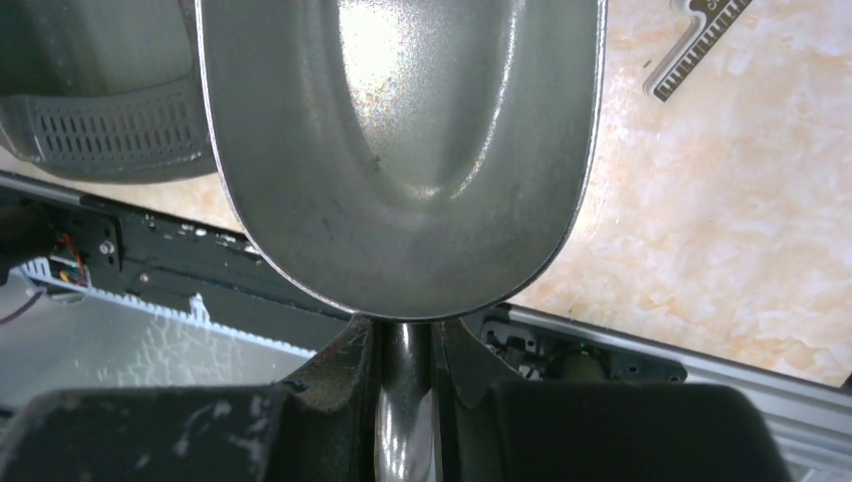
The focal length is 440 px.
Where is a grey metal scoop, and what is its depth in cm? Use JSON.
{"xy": [403, 110], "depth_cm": 12.0}
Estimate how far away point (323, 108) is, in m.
0.120
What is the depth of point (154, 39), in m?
0.381
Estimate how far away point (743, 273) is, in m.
0.372
